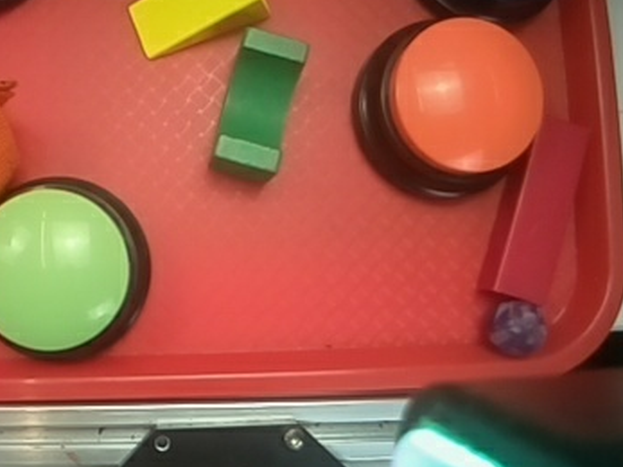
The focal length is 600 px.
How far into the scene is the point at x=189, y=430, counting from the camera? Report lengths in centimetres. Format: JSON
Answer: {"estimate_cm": 25.3}
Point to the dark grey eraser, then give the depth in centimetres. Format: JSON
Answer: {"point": null, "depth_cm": null}
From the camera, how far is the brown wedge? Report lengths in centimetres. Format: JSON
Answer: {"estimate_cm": null}
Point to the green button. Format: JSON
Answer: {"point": [49, 270]}
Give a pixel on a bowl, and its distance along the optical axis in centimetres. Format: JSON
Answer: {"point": null, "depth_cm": null}
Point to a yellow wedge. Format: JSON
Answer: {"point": [198, 4]}
